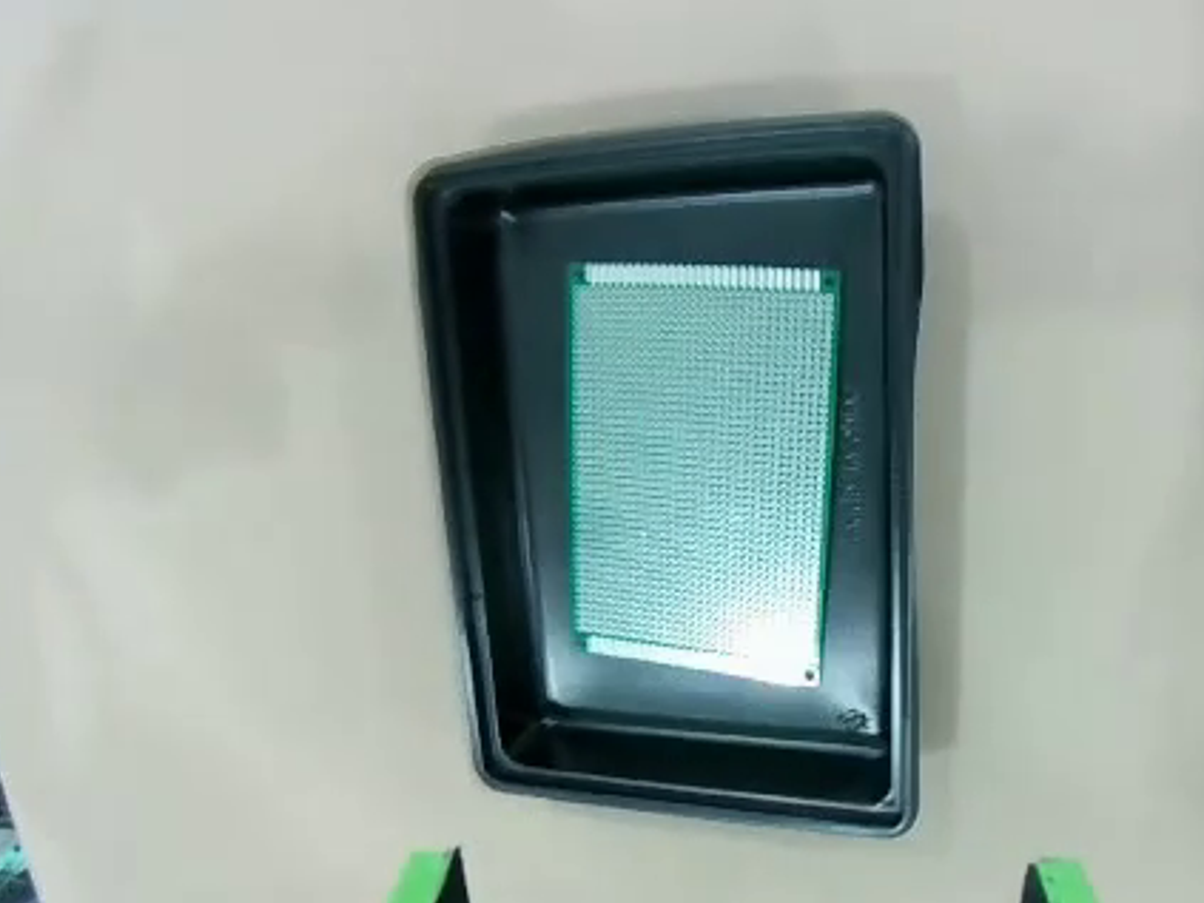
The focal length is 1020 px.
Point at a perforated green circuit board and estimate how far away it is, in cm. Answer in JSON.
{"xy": [701, 457], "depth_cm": 29.2}
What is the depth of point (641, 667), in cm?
31.8
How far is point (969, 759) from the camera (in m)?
0.297
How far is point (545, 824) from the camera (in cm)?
34.7
